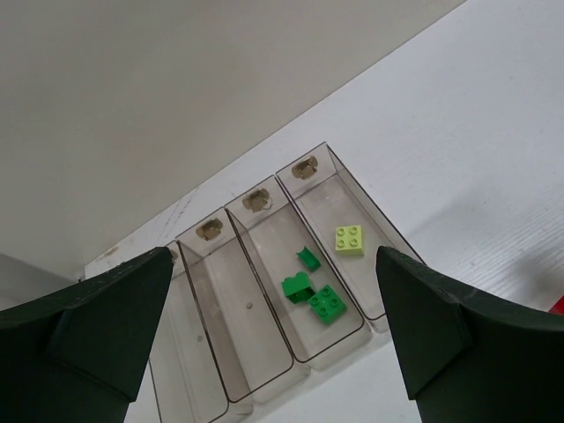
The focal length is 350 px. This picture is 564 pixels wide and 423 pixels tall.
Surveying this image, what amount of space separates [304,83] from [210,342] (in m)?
0.403

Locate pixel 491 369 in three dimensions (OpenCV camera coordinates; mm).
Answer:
(40, 30, 67)

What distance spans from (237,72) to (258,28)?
0.207 ft

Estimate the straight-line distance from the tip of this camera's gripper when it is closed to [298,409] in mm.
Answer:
287

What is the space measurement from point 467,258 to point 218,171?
0.398 metres

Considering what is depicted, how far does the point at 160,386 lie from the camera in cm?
37.8

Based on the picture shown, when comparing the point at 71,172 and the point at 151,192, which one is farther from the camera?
the point at 151,192

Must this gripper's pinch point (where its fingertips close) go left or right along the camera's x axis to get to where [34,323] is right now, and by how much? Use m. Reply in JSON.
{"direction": "left", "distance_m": 0.047}

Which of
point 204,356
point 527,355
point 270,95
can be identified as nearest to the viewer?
point 527,355

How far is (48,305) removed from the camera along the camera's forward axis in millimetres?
86

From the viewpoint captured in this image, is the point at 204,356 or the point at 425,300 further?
the point at 204,356

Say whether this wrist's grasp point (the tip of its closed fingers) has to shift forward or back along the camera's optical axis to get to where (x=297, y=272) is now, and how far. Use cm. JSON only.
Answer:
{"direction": "forward", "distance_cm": 29.4}

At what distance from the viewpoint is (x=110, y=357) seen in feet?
0.330

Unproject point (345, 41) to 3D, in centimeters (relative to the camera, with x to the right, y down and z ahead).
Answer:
(9.2, -26.7, 52.4)

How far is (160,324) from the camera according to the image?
0.463m

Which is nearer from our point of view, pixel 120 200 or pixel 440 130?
pixel 440 130

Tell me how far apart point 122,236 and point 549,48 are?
710 mm

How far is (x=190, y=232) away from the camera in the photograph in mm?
465

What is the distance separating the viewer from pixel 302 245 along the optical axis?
18.15 inches

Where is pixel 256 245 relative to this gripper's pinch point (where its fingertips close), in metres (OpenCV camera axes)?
(-0.035, 0.025, 0.339)

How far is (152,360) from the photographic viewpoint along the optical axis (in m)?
0.392

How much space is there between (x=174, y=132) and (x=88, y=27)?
0.536 ft

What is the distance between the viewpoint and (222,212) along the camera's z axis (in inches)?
18.27

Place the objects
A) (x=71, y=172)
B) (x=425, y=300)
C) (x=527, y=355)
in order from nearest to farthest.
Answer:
(x=527, y=355) → (x=425, y=300) → (x=71, y=172)

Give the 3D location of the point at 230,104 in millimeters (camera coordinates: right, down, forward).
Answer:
(-80, -166, 509)

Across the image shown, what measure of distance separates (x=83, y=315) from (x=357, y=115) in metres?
0.515

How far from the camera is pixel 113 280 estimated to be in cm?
10.4
